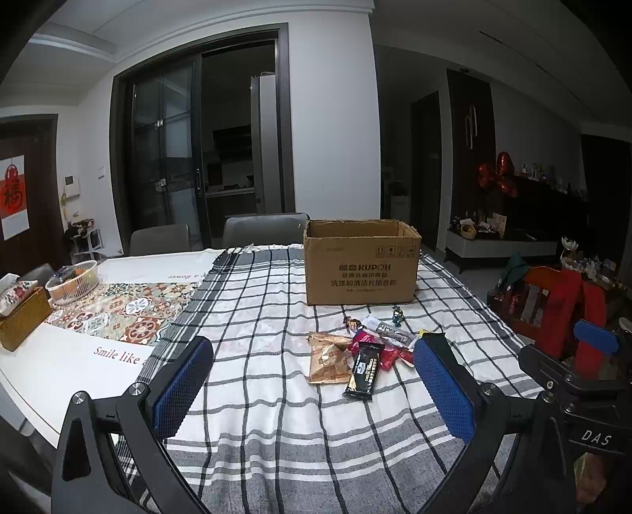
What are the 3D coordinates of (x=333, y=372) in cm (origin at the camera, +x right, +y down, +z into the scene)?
(3.0, 14.5, 31.9)

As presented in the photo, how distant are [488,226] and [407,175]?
1.713 m

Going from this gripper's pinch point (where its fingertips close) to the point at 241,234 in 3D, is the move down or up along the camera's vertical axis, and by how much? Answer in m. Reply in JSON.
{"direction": "up", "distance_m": 0.173}

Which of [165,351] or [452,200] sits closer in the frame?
[165,351]

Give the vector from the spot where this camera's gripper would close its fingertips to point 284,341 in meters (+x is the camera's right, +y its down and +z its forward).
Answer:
(-0.048, 0.088, 0.267)

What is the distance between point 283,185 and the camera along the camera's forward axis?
158.5cm

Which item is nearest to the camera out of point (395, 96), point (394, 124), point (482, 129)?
point (482, 129)

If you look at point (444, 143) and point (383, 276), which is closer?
point (383, 276)

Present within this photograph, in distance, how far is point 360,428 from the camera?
24.2 cm

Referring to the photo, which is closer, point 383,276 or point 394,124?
point 383,276

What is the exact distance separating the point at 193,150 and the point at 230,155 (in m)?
2.227

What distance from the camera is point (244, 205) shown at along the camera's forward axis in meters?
3.476

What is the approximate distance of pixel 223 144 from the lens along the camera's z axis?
331.9 cm

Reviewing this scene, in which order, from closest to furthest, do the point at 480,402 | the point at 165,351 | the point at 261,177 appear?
the point at 480,402 → the point at 165,351 → the point at 261,177

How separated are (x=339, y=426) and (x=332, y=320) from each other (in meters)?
0.232

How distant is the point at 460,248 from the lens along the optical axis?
7.114 ft

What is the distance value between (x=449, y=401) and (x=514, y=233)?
126.61 inches

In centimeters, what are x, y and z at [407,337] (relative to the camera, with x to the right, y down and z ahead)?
(15.9, 11.4, 37.5)

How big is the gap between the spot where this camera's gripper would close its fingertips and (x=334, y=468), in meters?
0.191

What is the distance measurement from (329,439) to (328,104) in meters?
1.679

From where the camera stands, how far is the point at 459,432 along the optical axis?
57 millimetres

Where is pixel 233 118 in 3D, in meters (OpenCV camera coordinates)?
(-1.227, -2.318, 3.083)

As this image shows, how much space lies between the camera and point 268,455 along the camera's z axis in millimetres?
210

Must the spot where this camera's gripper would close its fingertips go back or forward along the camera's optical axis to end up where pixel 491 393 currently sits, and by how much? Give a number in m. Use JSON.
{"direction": "back", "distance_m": 0.072}

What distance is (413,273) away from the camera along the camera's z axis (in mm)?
466

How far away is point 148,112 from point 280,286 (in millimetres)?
1960

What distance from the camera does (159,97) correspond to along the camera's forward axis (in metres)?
1.285
